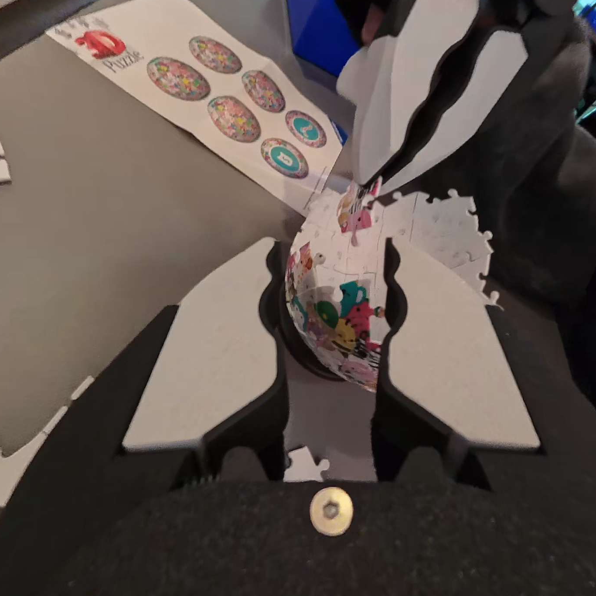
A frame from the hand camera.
the picture instruction sheet at pixel (208,102)–the small black stand at pixel (303,362) distance:
0.217 meters
the small black stand at pixel (303,362) vs the picture instruction sheet at pixel (208,102) closest:
The small black stand
range to the surface at (295,5):
0.377 meters
depth at the surface at (342,314):
0.155 meters
the surface at (510,248) depth:
0.375 meters
point-to-point distance the surface at (109,456)–the surface at (510,248):
0.424 meters
